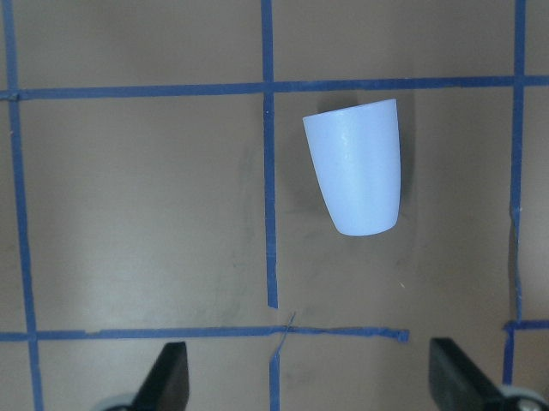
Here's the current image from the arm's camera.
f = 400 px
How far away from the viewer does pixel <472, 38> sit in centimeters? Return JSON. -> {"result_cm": 37.2}
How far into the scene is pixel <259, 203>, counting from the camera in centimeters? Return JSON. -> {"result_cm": 39.0}
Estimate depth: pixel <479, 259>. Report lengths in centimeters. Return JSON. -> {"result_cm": 39.6}
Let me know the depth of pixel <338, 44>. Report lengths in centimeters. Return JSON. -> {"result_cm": 37.3}
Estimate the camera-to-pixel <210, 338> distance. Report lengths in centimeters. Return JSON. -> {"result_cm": 40.4}
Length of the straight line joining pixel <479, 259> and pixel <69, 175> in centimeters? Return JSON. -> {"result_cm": 41.0}
